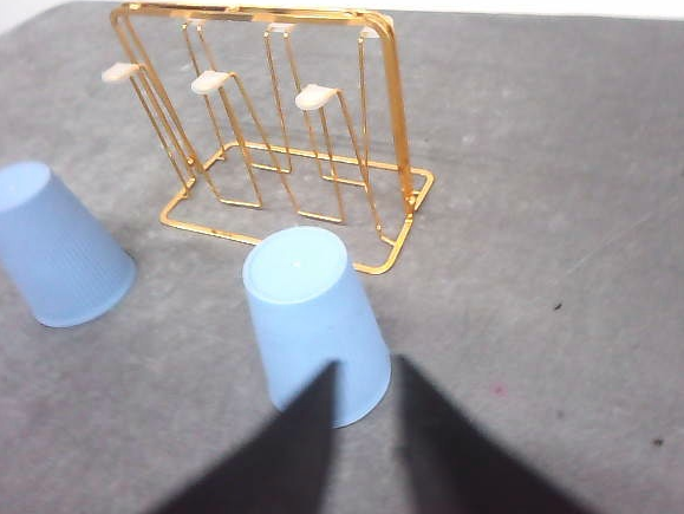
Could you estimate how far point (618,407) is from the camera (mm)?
Roughly 306 mm from the viewpoint.
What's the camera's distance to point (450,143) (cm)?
Maybe 50.2 cm.
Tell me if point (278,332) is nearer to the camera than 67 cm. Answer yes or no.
Yes
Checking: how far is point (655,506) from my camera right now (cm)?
26.9 cm, roughly.
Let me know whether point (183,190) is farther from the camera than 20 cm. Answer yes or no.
Yes
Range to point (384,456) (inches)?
Its depth is about 12.3 in.
